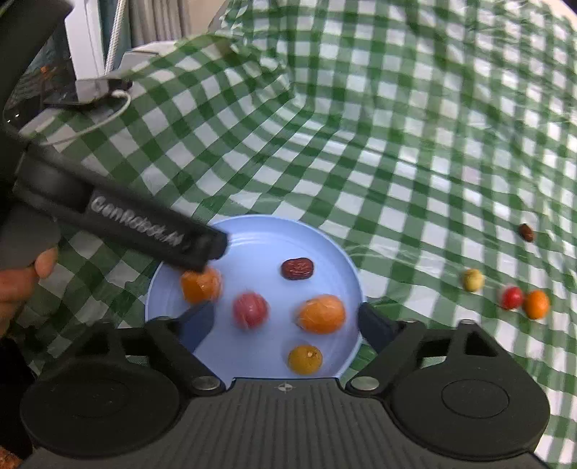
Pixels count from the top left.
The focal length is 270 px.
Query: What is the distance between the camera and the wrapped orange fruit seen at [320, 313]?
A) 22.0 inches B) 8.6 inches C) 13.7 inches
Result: B
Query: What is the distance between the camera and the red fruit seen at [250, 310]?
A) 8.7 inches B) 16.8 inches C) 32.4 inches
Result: A
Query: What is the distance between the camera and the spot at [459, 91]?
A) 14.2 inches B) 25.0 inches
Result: A
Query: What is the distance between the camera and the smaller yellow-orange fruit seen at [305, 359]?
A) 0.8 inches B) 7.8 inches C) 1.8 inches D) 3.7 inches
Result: B
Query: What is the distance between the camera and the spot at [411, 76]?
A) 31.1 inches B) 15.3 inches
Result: B
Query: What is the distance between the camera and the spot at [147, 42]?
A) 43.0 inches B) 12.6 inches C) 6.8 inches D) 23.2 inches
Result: D
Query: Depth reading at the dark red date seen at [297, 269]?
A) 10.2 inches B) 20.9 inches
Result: A
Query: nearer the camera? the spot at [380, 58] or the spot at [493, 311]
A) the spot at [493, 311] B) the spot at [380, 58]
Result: A
